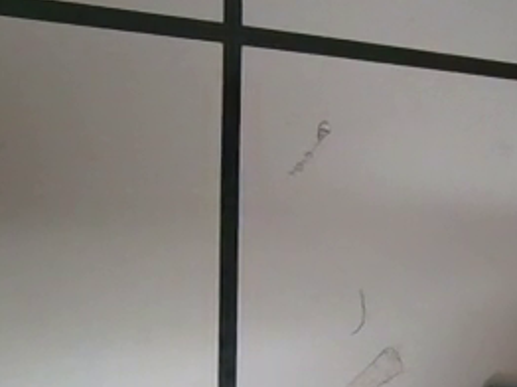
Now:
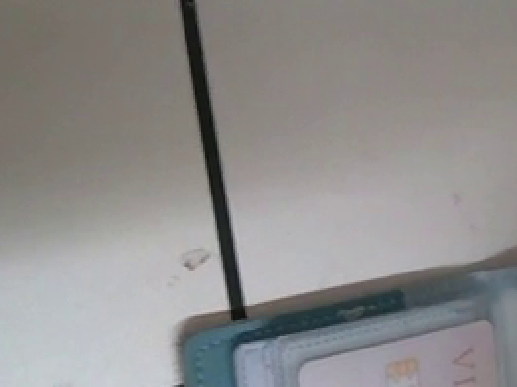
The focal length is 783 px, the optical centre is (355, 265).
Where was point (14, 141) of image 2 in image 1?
[469, 231]
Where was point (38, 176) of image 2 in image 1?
[478, 265]
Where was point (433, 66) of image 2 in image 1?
out of view
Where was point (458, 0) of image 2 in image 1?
out of view
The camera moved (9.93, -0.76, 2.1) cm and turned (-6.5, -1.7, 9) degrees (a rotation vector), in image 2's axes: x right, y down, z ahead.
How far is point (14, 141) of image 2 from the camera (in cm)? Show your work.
Match in image 1: (469, 231)
Lens distortion: small
Corrected for the turn = (469, 231) rotated by (6.5, 1.7, -9) degrees = (480, 121)
Parallax in x = 480 - 14 = 466 px
Pixels from centre = 480 - 355 = 125 px
Depth = (focal length * move right - pixels from centre * move ahead) / parallax = (783 * 9.93 - 125 * 2.1) / 466 = (7775.19 - 262.5) / 466 = 7512.69 / 466 = 16.1 cm
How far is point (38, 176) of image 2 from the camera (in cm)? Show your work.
Match in image 1: (478, 265)
Lens distortion: small
Corrected for the turn = (478, 265) rotated by (6.5, 1.7, -9) degrees = (494, 155)
Parallax in x = 494 - 38 = 456 px
Pixels from centre = 494 - 355 = 139 px
Depth = (focal length * move right - pixels from centre * move ahead) / parallax = (783 * 9.93 - 139 * 2.1) / 456 = (7775.19 - 291.9) / 456 = 7483.29 / 456 = 16.4 cm
